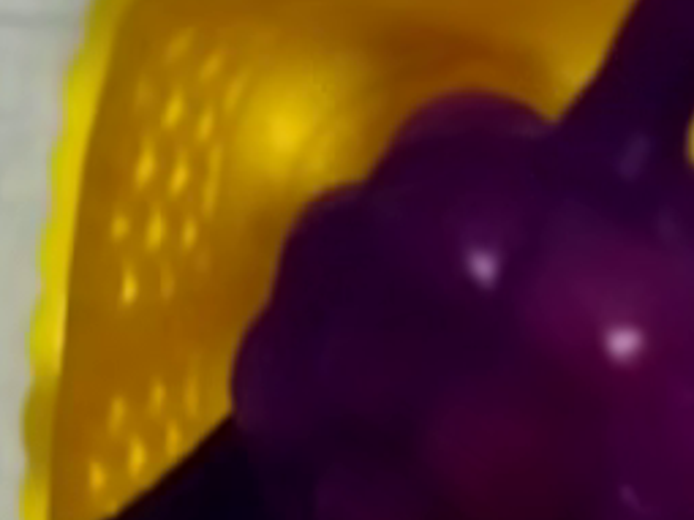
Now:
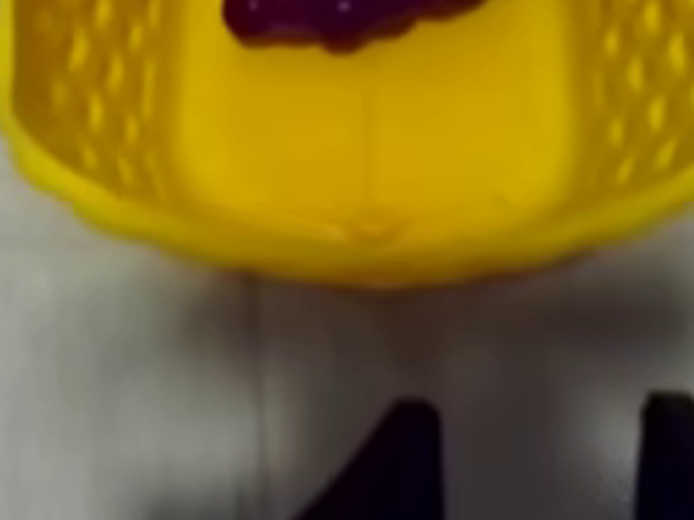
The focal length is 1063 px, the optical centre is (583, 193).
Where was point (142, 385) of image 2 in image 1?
out of view
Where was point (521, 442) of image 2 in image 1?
out of view
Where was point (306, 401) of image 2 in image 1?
out of view
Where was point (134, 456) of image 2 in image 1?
out of view
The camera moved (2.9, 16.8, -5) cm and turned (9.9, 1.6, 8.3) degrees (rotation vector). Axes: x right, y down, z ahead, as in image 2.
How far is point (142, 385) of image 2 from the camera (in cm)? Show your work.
In image 1: out of view, so can't triangulate
Estimated depth: about 29.0 cm
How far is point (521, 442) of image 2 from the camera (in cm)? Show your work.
In image 1: out of view, so can't triangulate
Estimated depth: about 30.8 cm
